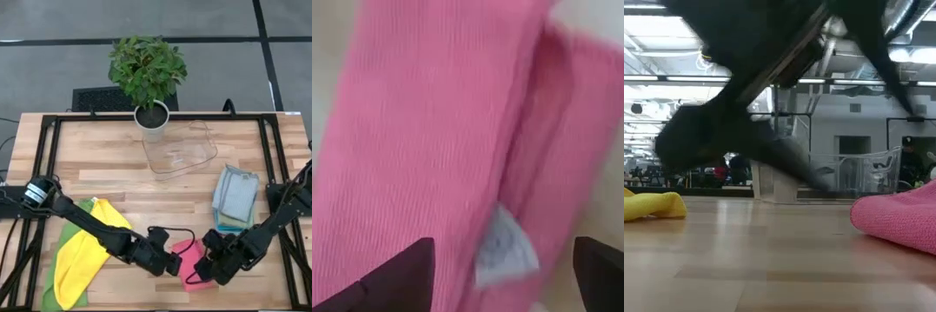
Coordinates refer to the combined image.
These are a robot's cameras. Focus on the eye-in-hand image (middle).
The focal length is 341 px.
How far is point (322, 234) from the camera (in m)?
0.144
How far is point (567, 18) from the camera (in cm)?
11.7
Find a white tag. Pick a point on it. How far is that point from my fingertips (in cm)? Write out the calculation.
Where the fingertips would meet: pixel (504, 248), depth ≈ 10.9 cm
White tag: pixel (503, 249), depth ≈ 11.6 cm
Ahead = object depth − fingertip depth = 11.6 − 10.9 = 0.7 cm
Right of the fingertips ≈ 0.0 cm
Down from the fingertips ≈ 0.2 cm
Straight-line distance = √(ahead² + right² + down²) = √(0.7² + 0.0² + 0.2²) = 0.7 cm
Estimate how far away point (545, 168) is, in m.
0.118
